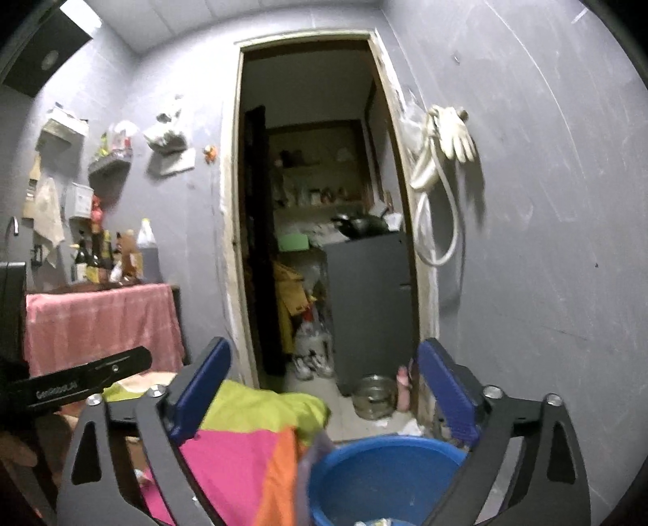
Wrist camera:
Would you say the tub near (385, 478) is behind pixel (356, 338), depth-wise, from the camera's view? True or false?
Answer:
false
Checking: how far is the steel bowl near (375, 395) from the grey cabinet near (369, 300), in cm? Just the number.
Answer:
46.9
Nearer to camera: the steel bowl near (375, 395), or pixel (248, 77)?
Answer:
steel bowl near (375, 395)
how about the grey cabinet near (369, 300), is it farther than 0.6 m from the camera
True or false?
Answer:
true
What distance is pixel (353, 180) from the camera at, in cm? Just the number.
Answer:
209.9
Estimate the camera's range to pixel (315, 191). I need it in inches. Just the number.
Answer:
83.3
